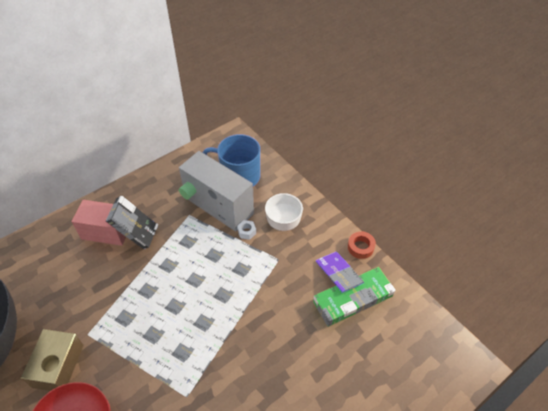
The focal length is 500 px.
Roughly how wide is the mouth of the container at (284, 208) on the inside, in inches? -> 2.8
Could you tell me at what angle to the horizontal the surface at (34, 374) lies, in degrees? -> 1
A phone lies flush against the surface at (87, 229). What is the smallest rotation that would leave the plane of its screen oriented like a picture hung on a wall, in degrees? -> 0
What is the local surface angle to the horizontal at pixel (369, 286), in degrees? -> 0
